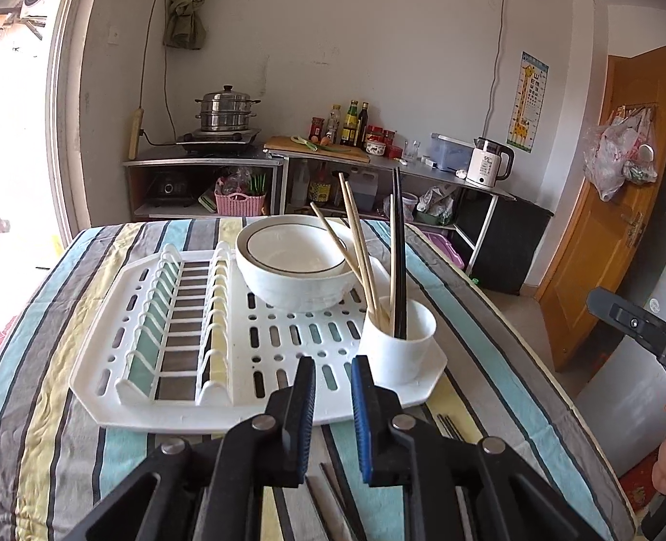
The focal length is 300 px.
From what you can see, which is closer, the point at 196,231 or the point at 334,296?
the point at 334,296

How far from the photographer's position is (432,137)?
1432 millimetres

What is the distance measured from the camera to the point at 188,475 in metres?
0.056

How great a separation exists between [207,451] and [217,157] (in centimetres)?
119.8

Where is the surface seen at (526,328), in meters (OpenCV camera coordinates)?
(1.223, 0.347, 1.556)

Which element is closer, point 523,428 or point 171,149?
point 523,428

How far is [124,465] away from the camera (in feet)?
0.508

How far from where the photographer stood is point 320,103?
1.397 metres

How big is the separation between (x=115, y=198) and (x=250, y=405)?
123.9 centimetres

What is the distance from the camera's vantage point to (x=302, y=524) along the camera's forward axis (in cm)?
15.4

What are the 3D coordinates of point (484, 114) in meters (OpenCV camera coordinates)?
(0.907, -0.954, 1.436)

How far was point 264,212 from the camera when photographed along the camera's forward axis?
123.0cm

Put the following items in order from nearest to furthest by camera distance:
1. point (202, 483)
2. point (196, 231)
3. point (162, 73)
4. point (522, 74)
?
point (202, 483), point (196, 231), point (162, 73), point (522, 74)

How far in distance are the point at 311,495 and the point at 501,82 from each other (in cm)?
203.3

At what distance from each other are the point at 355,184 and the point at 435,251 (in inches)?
40.58

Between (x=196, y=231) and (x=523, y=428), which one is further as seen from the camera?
(x=196, y=231)

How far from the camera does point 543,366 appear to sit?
1.072ft

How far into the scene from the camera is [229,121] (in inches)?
44.82

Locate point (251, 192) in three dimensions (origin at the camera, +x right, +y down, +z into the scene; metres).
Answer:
(-0.346, -0.335, 1.207)

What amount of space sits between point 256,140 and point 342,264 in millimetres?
1388

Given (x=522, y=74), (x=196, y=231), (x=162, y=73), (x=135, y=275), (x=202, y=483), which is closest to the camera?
(x=202, y=483)

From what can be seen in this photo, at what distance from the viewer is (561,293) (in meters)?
1.518

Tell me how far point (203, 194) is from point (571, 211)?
226.0 cm
